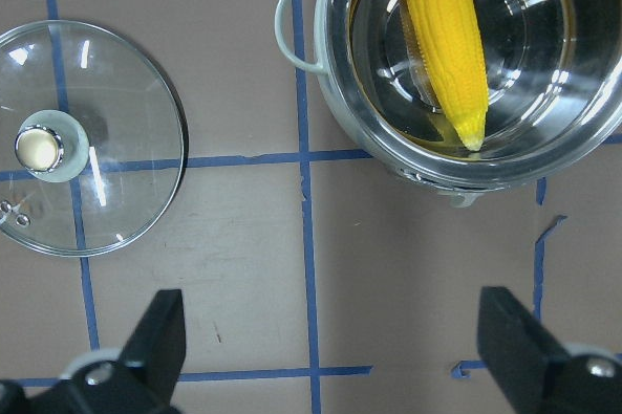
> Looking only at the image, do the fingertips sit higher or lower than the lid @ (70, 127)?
The fingertips are lower in the image.
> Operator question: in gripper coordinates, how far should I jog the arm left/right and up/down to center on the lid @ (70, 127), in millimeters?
You'd move 227 millimeters left and 28 millimeters up.
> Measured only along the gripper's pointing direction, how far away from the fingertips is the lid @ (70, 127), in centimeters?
30.5 centimeters from the fingertips.
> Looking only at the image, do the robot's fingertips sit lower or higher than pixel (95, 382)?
In the image, the robot's fingertips appear higher than pixel (95, 382).
